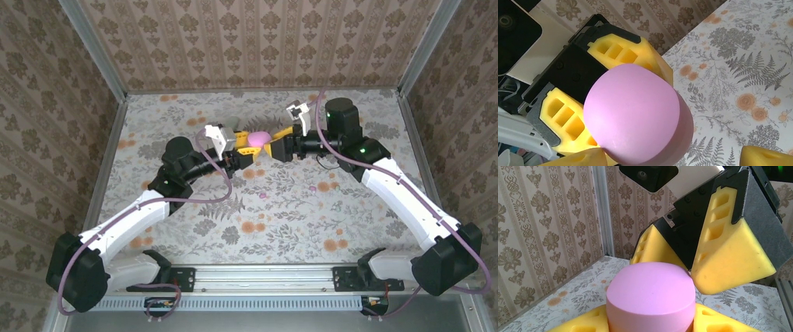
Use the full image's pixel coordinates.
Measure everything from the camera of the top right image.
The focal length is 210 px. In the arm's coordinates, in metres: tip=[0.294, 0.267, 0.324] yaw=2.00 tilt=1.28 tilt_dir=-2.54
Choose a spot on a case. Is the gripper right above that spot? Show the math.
Case: pixel (632, 114)
Going straight down, the gripper lands at: (674, 156)
Offset right in the picture ≈ -0.008 m
Offset up in the picture ≈ 0.012 m
Picture right, in the arm's axes = (cos(yaw), sin(yaw)) = (cos(2.00), sin(2.00)) = (-0.416, 0.909)
Picture up, in the arm's axes = (-sin(yaw), cos(yaw)) = (-0.909, -0.416)
Move = offset right · picture right + offset up · picture up = -0.008 · (-0.416, 0.909) + 0.012 · (-0.909, -0.416) = (-0.008, -0.012) m
Goal = tip + move = (0.294, 0.267) + (-0.008, -0.012) = (0.286, 0.255) m
Length of the move = √((-0.008)² + (-0.012)²) = 0.014 m
Lined up (within 0.02 m)? 0.014 < 0.02, so yes
